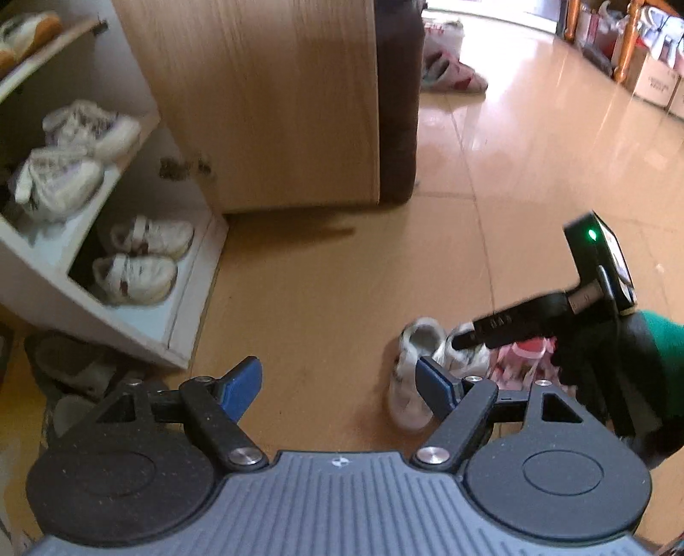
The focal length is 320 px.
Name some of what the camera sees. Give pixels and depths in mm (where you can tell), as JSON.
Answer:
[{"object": "white mesh shoes", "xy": [411, 364]}, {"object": "wood-grain cabinet", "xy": [265, 94], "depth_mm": 341}, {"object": "white shelf", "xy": [128, 325]}]

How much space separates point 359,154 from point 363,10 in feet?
0.694

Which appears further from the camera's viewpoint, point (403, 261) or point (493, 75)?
point (493, 75)

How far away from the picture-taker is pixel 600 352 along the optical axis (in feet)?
0.534

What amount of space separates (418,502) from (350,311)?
1.493 feet

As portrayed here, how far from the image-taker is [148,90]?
1.030 ft

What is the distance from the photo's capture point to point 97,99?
30.6cm

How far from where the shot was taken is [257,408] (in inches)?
17.32

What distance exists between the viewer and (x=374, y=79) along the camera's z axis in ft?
1.057

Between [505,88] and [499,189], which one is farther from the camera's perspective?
[505,88]

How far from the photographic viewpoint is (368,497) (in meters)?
0.049

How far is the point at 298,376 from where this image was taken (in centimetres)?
45.9

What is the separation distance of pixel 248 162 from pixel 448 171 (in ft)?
1.394

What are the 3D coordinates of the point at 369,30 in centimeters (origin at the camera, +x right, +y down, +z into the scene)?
(3.3, -27.8, 26.4)

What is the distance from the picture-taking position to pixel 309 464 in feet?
0.191

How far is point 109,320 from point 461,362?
1.429 ft

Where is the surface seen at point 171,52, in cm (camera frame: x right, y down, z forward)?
(-20.4, -28.3, 27.1)

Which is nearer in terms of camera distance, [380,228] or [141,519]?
[141,519]
